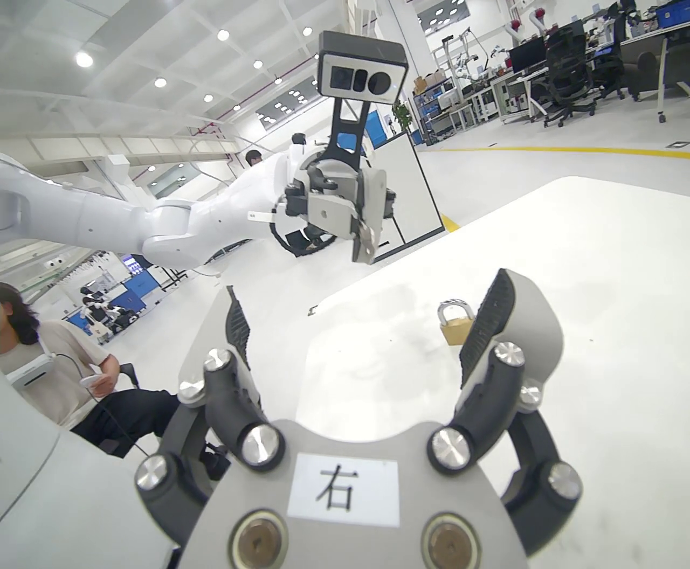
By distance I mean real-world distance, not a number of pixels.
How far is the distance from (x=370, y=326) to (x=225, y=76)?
22.126 feet

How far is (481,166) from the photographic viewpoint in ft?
11.262

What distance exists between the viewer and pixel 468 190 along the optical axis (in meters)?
2.970

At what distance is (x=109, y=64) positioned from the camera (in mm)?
3108

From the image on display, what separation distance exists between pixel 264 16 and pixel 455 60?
3902 mm

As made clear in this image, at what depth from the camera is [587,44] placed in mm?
3033

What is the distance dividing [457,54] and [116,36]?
610.2cm

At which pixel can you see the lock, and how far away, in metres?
(455, 328), 0.292 metres

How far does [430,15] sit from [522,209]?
23.853 ft

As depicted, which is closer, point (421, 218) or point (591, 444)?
point (591, 444)

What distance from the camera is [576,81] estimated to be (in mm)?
3110

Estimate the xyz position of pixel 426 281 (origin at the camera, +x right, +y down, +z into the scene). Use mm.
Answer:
(138, 15, 449)

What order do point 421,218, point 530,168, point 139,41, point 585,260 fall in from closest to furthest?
point 585,260 < point 421,218 < point 530,168 < point 139,41

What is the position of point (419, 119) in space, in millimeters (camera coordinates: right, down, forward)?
(1610, -3454, 5650)

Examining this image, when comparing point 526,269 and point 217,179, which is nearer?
point 526,269

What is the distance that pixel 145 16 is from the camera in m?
2.784

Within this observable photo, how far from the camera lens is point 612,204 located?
0.347 meters

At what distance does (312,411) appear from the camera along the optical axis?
1.116ft
